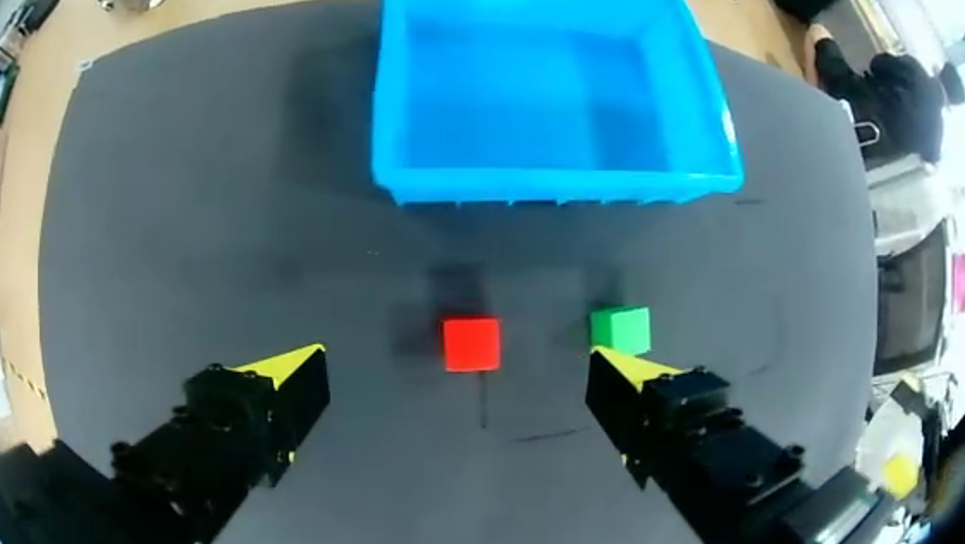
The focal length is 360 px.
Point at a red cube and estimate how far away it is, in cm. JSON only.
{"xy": [473, 343], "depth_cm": 19.2}
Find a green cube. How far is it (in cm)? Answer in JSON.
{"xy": [621, 327], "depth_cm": 19.9}
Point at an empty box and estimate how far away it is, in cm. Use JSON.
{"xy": [553, 83], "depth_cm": 25.5}
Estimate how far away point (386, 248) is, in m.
0.226
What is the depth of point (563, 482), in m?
0.203
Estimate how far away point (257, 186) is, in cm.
22.6
